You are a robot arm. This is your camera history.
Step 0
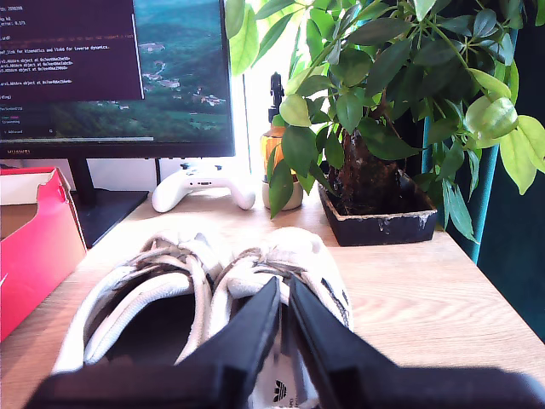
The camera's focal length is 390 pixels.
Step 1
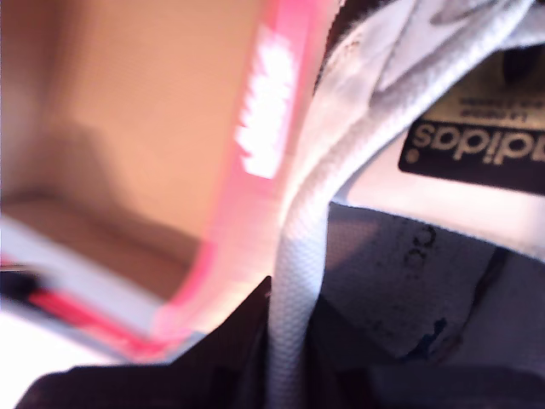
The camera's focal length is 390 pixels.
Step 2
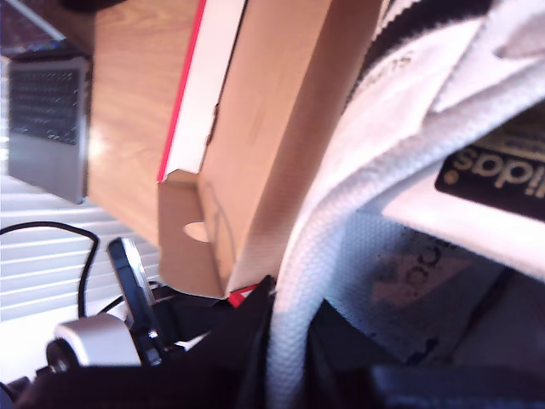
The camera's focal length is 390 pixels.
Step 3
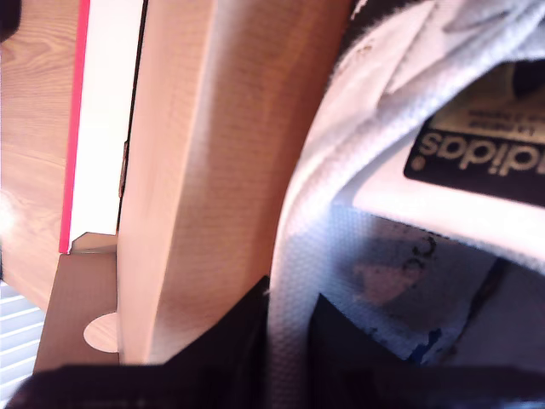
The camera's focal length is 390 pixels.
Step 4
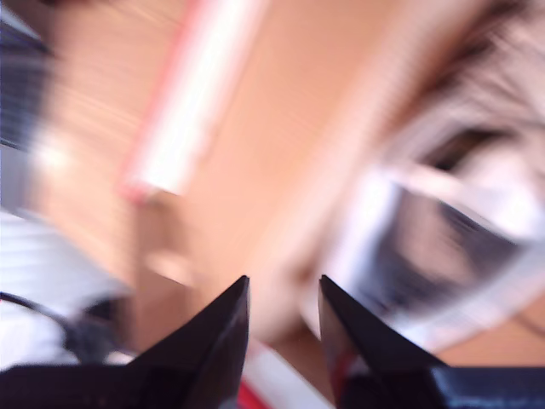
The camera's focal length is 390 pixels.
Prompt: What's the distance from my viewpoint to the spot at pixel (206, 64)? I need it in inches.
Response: 12.7 in

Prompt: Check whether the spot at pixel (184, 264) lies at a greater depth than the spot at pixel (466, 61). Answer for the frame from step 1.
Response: yes

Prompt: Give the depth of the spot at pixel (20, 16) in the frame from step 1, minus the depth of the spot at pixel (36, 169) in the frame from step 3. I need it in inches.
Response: -4.9 in

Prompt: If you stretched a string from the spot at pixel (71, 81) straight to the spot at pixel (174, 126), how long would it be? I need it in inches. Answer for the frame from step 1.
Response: 3.9 in

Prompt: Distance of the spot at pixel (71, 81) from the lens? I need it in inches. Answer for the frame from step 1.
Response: 13.0 in

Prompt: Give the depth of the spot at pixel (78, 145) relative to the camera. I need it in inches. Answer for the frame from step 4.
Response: 18.2 in

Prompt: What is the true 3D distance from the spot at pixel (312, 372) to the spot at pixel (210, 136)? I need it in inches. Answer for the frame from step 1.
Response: 9.7 in

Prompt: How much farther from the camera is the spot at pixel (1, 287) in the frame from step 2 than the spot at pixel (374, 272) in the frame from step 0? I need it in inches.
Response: 15.3 in

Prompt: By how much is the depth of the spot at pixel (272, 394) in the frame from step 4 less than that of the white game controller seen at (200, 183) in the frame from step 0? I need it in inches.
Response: 14.7 in

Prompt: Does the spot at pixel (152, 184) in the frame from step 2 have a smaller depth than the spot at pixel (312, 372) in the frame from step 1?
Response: no

